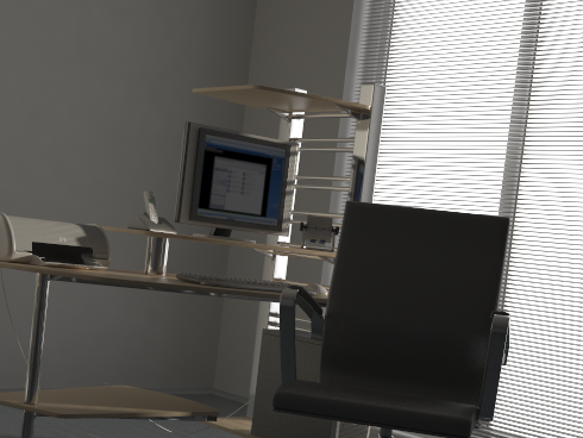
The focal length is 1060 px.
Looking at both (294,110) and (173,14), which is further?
(173,14)

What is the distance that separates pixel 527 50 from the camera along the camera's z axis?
15.7 feet

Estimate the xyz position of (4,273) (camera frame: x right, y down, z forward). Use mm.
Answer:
(-1418, 268, 5206)

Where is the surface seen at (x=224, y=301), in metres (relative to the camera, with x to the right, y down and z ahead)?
(-0.39, 0.48, 6.12)

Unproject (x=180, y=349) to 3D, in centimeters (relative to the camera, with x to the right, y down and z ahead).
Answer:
(-63, 74, 593)

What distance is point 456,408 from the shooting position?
2516 mm

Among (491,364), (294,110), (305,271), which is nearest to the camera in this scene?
(491,364)

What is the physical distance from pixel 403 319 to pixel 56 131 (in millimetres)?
2905

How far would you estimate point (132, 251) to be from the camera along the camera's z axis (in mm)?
5695

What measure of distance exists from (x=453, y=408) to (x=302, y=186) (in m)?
2.07

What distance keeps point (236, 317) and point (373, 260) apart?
3034 mm

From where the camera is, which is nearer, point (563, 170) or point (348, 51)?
point (563, 170)

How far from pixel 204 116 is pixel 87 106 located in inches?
29.2

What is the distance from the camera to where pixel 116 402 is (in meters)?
3.64

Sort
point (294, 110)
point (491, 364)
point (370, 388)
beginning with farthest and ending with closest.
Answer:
point (294, 110) > point (370, 388) > point (491, 364)

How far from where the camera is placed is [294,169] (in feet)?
14.0

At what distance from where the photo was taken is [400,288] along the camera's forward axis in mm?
3020

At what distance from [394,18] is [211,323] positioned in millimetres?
1986

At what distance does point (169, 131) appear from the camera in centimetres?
582

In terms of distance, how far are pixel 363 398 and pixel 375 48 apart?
328 cm

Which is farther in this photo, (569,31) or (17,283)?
(17,283)

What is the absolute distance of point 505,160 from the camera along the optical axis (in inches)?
194

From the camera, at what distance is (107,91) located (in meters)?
5.55
